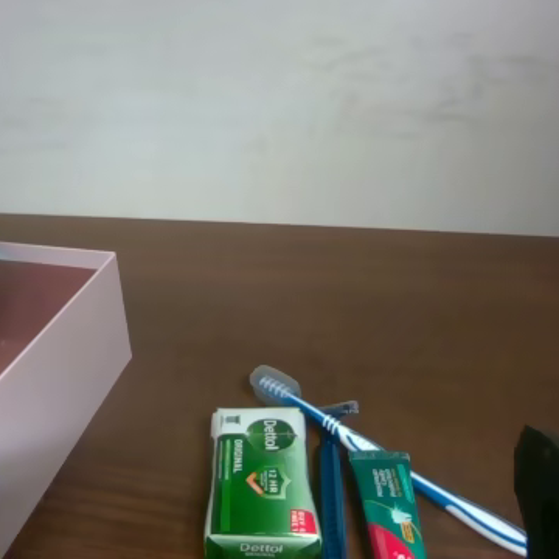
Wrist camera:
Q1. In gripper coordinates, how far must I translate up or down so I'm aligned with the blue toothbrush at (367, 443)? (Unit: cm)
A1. 14.2 down

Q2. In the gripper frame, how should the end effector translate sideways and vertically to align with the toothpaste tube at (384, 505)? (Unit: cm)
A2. 7.5 to the right, 14.1 down

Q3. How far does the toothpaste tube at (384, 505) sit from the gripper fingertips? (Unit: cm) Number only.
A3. 19.6

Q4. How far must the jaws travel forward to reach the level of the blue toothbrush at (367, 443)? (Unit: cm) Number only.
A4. 16.0

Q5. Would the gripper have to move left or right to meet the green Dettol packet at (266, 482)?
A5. right

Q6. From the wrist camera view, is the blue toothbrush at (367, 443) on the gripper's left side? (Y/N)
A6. N

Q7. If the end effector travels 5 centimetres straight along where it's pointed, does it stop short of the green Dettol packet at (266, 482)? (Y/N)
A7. Y

